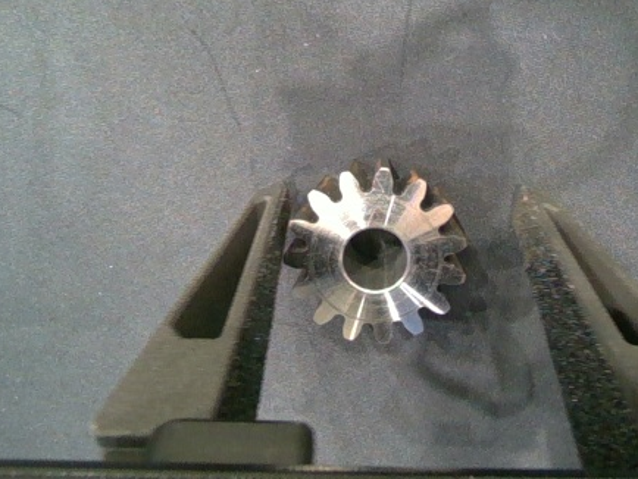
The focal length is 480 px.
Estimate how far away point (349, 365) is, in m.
0.144
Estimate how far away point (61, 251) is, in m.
0.139
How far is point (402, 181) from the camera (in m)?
0.129
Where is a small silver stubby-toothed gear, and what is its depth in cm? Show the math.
Pixel: (353, 268)
Opposite edges: (300, 275), (458, 231)
Span in pixels = √((458 − 300)² + (275 − 231)²) = 164 px
Physical span ≈ 4.0 cm
Depth = focal length × physical span / span in pixels = 480 × 4.0 / 164 = 11.7 cm
